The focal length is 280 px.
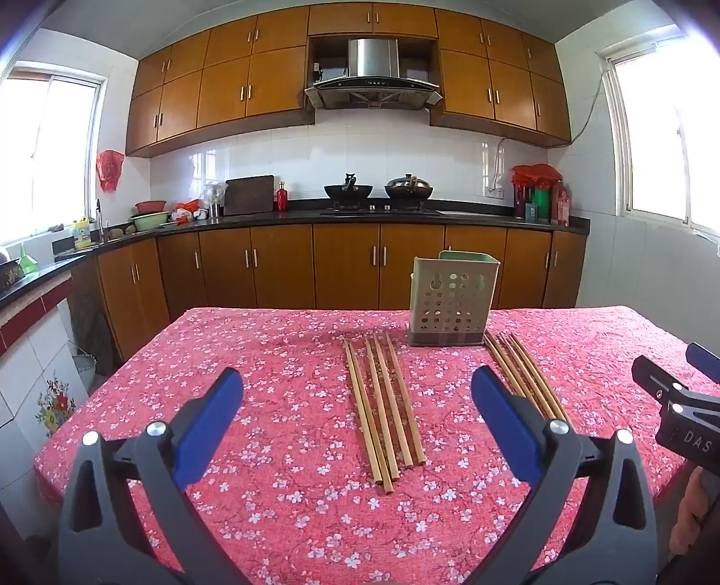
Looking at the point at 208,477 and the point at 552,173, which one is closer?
the point at 208,477

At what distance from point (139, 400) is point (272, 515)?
0.773ft

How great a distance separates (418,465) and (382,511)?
0.195ft

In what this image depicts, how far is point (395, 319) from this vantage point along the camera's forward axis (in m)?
0.516

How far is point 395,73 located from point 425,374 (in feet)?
6.209

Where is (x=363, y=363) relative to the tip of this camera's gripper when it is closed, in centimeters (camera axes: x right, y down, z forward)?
(0.8, 6.3, 24.8)

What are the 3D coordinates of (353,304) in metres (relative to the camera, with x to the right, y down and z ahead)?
(-0.032, 0.064, 1.639)

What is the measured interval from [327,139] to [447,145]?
0.911 meters

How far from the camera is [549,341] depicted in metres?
0.413

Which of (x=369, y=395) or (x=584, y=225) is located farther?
(x=584, y=225)

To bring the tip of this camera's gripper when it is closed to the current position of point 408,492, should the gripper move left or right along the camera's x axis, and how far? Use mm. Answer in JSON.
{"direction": "right", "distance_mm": 42}

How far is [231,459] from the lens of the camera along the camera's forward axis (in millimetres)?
206

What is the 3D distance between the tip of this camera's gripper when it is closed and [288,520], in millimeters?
152

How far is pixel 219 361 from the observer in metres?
0.361

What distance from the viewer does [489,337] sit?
439 millimetres

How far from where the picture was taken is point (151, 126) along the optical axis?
1405mm

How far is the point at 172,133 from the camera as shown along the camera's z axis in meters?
1.446

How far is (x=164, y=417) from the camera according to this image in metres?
0.238

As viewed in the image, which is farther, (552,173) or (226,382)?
(552,173)

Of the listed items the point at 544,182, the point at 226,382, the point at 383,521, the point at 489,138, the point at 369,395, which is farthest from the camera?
the point at 489,138

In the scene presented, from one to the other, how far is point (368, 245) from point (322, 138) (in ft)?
3.283

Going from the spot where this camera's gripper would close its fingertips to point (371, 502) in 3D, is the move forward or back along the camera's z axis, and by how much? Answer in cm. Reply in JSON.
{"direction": "forward", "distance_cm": 4.6}

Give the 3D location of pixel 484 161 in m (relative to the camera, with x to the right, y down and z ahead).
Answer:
(1.004, -1.053, 1.854)

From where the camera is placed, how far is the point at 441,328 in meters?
0.414

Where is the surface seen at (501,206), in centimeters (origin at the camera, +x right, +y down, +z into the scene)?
(116.6, -71.2, 195.5)

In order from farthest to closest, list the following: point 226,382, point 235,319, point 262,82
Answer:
1. point 262,82
2. point 235,319
3. point 226,382

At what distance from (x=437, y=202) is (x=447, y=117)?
664 mm
